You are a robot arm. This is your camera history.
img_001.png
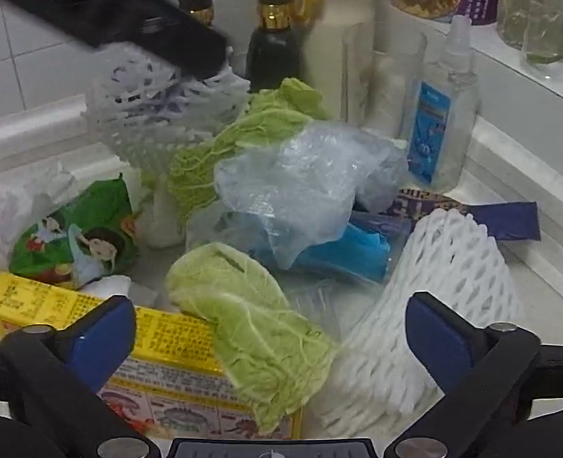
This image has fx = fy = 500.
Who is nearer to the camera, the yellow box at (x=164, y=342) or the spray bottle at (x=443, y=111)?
the yellow box
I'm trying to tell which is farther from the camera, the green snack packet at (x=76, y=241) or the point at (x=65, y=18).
the green snack packet at (x=76, y=241)
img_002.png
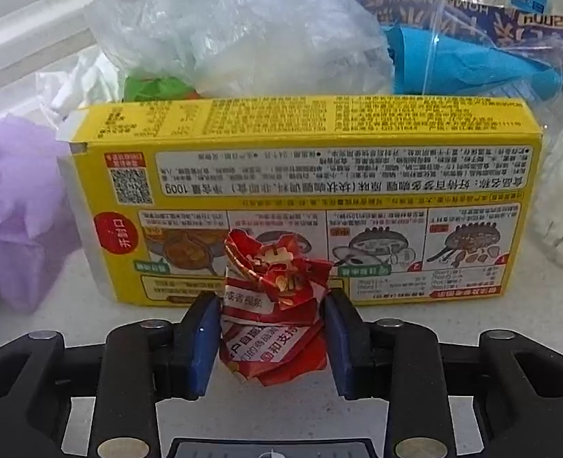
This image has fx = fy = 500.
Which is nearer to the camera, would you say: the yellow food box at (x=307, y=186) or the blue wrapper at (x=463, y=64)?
the yellow food box
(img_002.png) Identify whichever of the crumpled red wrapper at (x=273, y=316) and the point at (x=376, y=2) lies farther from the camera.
the point at (x=376, y=2)
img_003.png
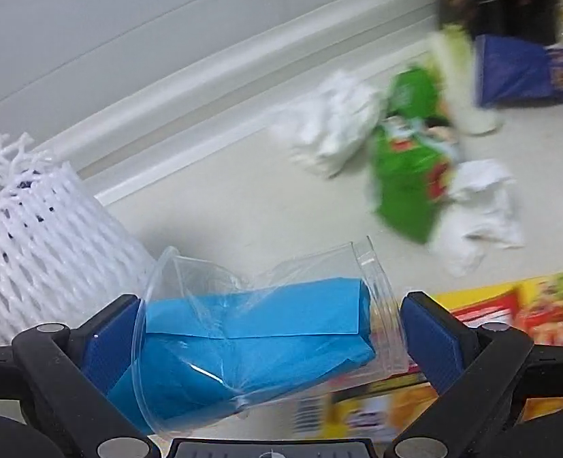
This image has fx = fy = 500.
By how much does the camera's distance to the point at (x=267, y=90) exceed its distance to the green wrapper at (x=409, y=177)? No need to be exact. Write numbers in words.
one hundred forty-two millimetres
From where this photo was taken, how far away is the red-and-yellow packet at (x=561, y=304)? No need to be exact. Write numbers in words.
two hundred twenty-three millimetres
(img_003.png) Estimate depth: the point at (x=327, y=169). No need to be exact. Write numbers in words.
three hundred forty-six millimetres
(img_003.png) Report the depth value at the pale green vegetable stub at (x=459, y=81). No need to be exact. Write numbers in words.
three hundred sixty-seven millimetres
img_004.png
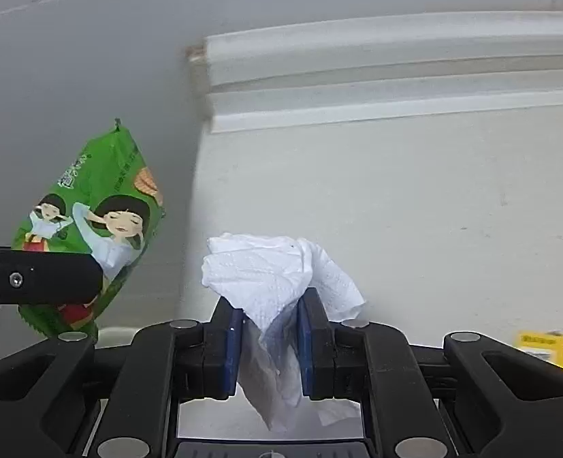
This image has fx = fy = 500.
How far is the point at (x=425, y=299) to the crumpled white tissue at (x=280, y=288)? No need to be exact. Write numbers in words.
one hundred forty-one millimetres
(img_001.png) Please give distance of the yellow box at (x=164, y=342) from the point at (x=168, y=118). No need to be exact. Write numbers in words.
one hundred thirty-five millimetres
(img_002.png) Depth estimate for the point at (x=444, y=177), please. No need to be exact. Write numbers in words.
one hundred fifty-two millimetres
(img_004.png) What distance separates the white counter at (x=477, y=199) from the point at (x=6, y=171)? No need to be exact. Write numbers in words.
three hundred eighty millimetres
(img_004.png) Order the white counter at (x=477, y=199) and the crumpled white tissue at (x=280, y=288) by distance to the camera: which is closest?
the crumpled white tissue
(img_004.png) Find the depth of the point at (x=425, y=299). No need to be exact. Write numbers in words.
two hundred forty-six millimetres
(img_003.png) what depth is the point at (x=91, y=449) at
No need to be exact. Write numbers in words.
fifty-nine millimetres
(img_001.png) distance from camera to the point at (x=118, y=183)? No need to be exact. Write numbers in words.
three hundred seventeen millimetres
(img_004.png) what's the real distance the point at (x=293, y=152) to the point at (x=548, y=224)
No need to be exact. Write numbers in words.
one hundred sixty-three millimetres
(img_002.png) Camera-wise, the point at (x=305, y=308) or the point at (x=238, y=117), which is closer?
the point at (x=305, y=308)
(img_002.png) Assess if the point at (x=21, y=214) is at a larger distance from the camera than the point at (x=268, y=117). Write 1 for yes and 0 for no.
1
